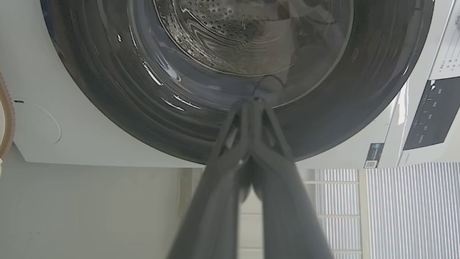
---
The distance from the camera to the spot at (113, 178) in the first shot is 110 cm.
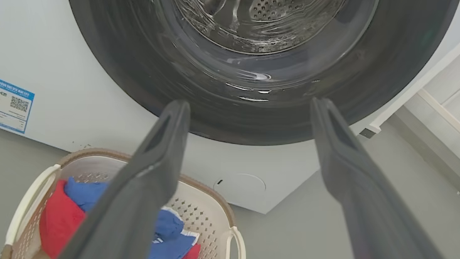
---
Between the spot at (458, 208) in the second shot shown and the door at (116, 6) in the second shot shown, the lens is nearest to the door at (116, 6) in the second shot shown.
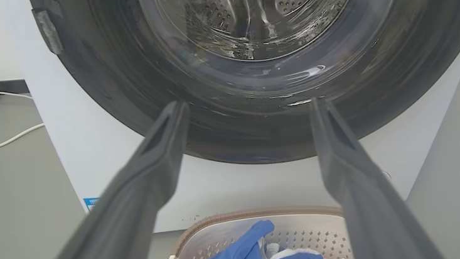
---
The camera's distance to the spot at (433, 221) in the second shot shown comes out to 121 cm.
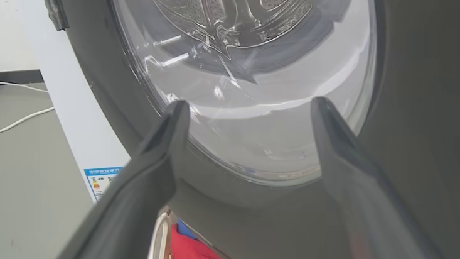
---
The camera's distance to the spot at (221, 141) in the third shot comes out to 43 cm.
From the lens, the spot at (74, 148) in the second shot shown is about 61 cm away.
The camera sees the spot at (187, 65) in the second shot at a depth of 46 cm.
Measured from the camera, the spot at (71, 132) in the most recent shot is 54 cm away.
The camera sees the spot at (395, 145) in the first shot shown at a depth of 55 cm.
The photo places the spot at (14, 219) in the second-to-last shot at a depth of 70 cm.
